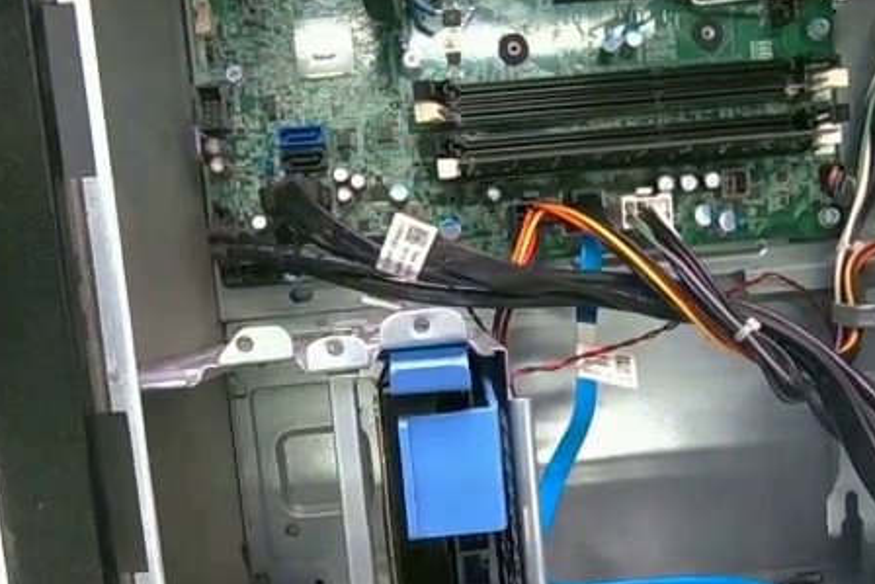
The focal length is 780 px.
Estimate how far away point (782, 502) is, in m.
0.330
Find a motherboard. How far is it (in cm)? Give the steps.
Location: (446, 45)
Opposite edges: (192, 61), (836, 61)
Size in the image = 836 − 192 = 644 px
True size ≈ 24.1 cm
Distance from the camera = focal length × true size / size in the image = 780 × 24.1 / 644 = 29.2 cm
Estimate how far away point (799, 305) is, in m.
0.314
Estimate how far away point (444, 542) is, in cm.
16.7
